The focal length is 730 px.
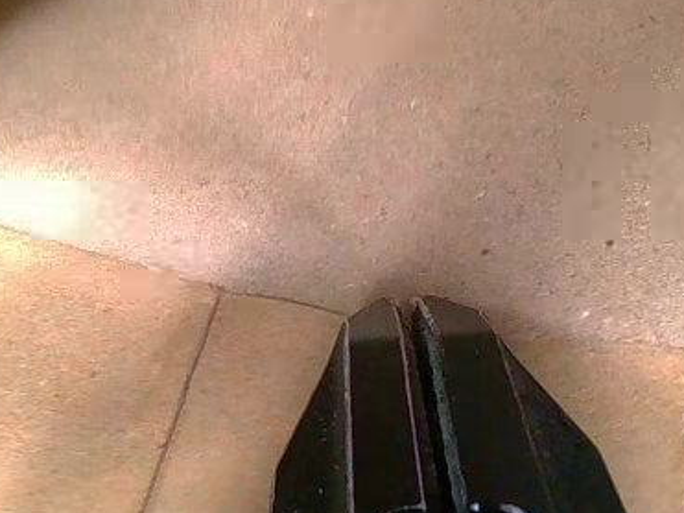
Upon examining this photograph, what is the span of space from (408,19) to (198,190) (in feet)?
0.15

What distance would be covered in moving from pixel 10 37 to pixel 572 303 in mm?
103

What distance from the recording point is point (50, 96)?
12.1 cm

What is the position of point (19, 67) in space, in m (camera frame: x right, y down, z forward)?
(-0.055, -0.032, 0.123)

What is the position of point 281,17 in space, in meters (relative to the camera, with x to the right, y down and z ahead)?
(-0.010, -0.040, 0.122)

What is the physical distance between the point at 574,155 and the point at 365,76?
0.114ft

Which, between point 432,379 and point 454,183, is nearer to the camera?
point 432,379

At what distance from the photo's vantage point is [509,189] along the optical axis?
110 mm

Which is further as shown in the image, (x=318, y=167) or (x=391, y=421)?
(x=318, y=167)

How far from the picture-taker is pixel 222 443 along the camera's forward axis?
100 millimetres

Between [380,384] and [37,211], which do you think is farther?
[37,211]

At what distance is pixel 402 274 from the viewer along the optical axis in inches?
4.24

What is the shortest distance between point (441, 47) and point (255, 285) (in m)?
0.05

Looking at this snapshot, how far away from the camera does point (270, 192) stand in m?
0.11

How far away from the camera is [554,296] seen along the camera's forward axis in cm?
10.5

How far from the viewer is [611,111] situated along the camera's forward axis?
111mm

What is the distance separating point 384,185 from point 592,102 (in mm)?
34

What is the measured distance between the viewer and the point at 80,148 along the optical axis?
0.386 feet

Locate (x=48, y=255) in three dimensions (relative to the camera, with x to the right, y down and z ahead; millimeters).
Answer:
(-46, 0, 111)

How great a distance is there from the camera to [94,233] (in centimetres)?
11.3

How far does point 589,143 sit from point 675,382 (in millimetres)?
37
